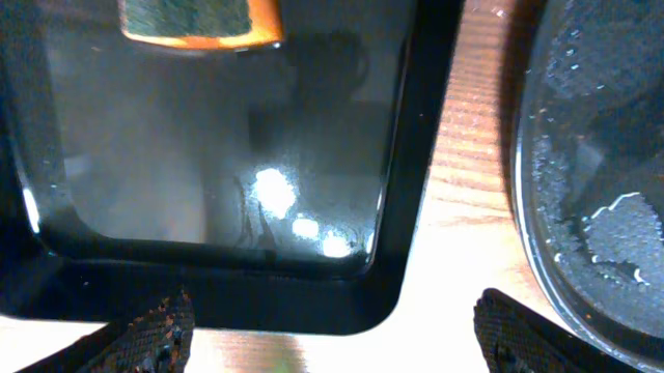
Query: What is the Euclidean distance between point (16, 210) and point (280, 349)?
Options: 15.8 centimetres | 2.4 centimetres | 8.4 centimetres | 4.4 centimetres
Result: 15.8 centimetres
Query: What is the Euclidean distance between point (482, 348) and point (504, 74)?
Options: 19.0 centimetres | 12.0 centimetres | 30.0 centimetres | 47.5 centimetres
Result: 12.0 centimetres
Query: What is the Euclidean distance between point (97, 85) and point (311, 107)?
Options: 9.4 centimetres | 15.1 centimetres | 24.3 centimetres
Result: 9.4 centimetres
Query: Let me know the depth of point (16, 210).
Options: 6.7 centimetres | 24.6 centimetres | 15.9 centimetres | 10.3 centimetres
Result: 15.9 centimetres
Query: Which would the camera see as farther away: point (280, 349) or point (91, 210)?
Options: point (91, 210) | point (280, 349)
Result: point (280, 349)
